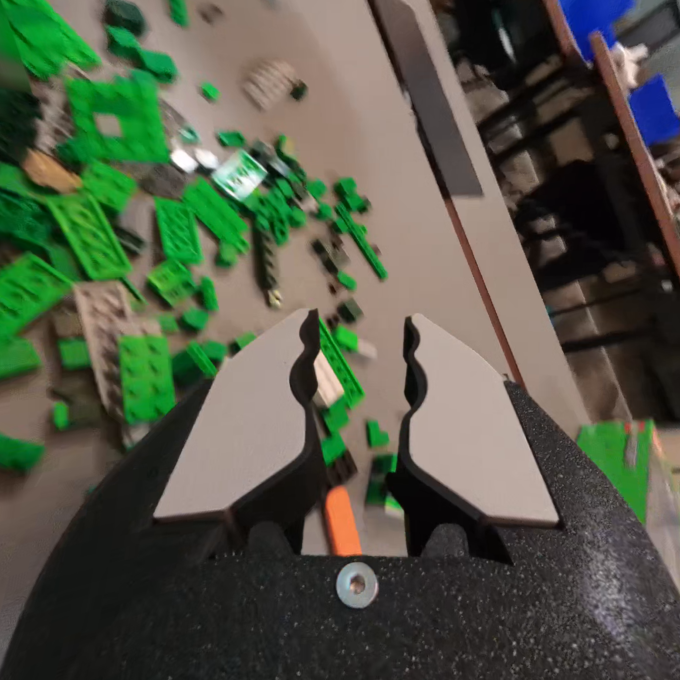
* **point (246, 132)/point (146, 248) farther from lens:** point (246, 132)
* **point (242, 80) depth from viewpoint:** 230 millimeters
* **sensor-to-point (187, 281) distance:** 170 millimeters
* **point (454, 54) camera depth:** 1851 millimeters
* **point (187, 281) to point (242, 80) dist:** 152 millimeters
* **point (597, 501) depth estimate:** 61 millimeters
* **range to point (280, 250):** 215 millimeters
